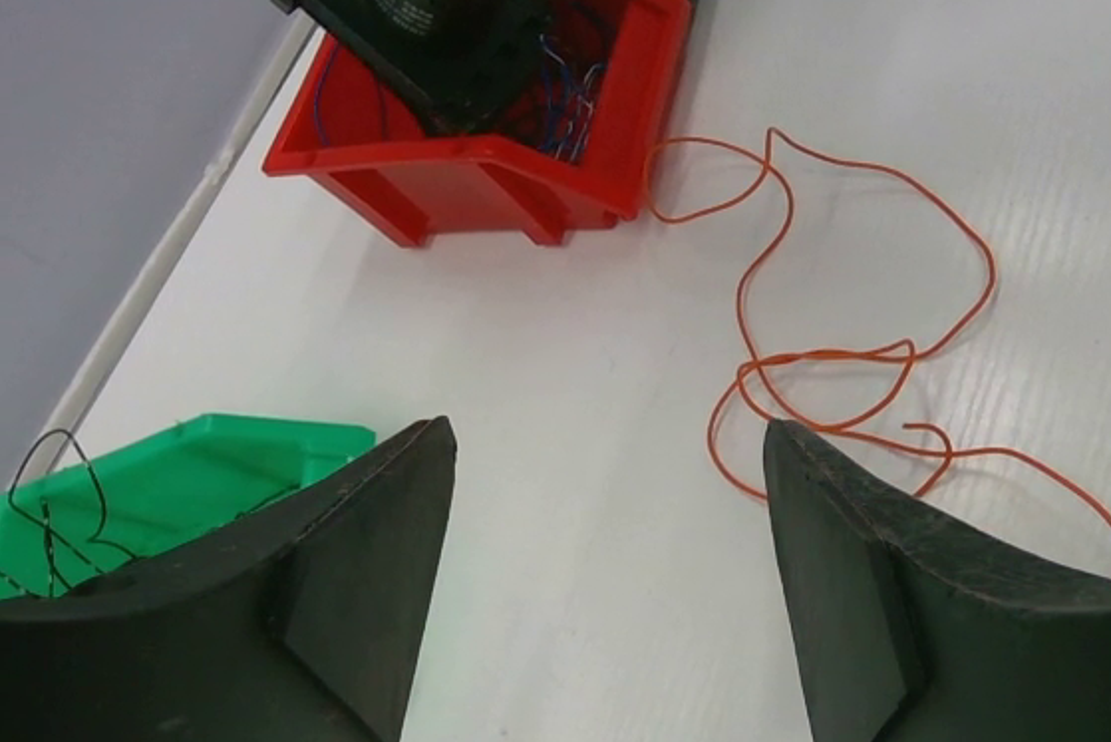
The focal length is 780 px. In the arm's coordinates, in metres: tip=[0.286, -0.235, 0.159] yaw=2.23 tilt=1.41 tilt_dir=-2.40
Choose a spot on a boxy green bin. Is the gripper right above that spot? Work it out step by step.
Boxy green bin: pixel (209, 470)
Where the gripper would land: (814, 577)
Offset right in the image ~ -0.248 m
Offset up in the image ~ 0.058 m
Image right, in the arm's axes = (cos(yaw), sin(yaw)) = (cos(2.23), sin(2.23)) = (-0.612, 0.790)
Image up, in the arm's axes = (-sin(yaw), cos(yaw)) = (-0.790, -0.612)
Move = offset right * image right + offset up * image up = -0.248 * (-0.612, 0.790) + 0.058 * (-0.790, -0.612) = (0.106, -0.231) m
Target = tip + move = (0.286, -0.235) + (0.106, -0.231) = (0.392, -0.466) m
Distance to move = sqrt(0.106**2 + (-0.231)**2) = 0.254 m
Lined up (within 0.02 m)? 0.254 >= 0.02, so no
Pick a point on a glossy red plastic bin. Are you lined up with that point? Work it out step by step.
Glossy red plastic bin: pixel (418, 185)
Where the gripper would land: (814, 577)
Offset right in the image ~ -0.149 m
Offset up in the image ~ 0.180 m
Image right, in the arm's axes = (cos(yaw), sin(yaw)) = (cos(2.23), sin(2.23)) = (-0.612, 0.790)
Image up, in the arm's axes = (-sin(yaw), cos(yaw)) = (-0.790, -0.612)
Move = offset right * image right + offset up * image up = -0.149 * (-0.612, 0.790) + 0.180 * (-0.790, -0.612) = (-0.051, -0.228) m
Target = tip + move = (0.286, -0.235) + (-0.051, -0.228) = (0.235, -0.463) m
Distance to move = sqrt((-0.051)**2 + (-0.228)**2) = 0.234 m
Lined up (within 0.02 m)? 0.234 >= 0.02, so no
